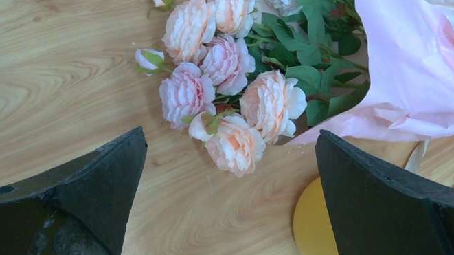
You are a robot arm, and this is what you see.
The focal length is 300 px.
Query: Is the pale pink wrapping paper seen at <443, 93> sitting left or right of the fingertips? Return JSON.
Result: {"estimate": "right"}
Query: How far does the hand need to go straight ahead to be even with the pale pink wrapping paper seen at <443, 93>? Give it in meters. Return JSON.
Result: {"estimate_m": 0.180}
